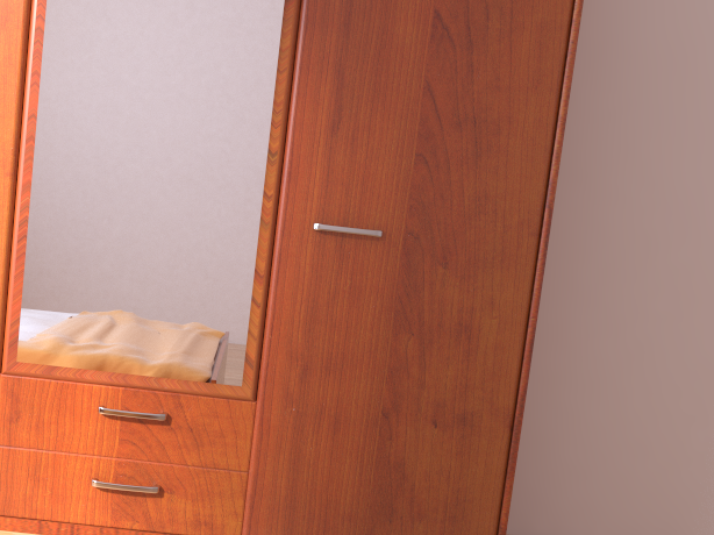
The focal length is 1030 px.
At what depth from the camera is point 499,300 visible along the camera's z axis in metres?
2.75

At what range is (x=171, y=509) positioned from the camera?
272cm

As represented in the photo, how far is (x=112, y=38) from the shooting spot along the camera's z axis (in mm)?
2618

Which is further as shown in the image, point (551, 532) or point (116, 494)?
point (551, 532)

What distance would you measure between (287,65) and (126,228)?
0.59 meters

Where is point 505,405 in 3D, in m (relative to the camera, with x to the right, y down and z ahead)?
(0.39, 0.37, 2.77)

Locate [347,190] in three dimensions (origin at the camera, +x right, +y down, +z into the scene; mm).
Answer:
(-27, -200, 2699)

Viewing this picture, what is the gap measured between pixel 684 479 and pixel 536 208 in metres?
1.15

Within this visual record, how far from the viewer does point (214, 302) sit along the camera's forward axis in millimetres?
2682

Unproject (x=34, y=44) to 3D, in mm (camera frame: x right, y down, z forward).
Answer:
(-820, -566, 2607)

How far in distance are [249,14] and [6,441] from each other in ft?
4.21

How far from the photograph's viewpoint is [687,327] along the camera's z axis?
10.8 ft

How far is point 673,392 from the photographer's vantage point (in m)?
3.29

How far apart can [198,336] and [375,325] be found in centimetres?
47

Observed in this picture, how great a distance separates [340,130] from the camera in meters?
2.69

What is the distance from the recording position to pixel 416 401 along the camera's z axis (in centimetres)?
275

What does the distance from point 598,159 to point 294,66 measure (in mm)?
1061

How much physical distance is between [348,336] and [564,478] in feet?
3.28

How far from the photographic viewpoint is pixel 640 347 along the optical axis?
10.7 ft

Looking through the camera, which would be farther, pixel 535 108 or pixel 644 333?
pixel 644 333

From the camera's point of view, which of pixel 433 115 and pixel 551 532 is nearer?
pixel 433 115
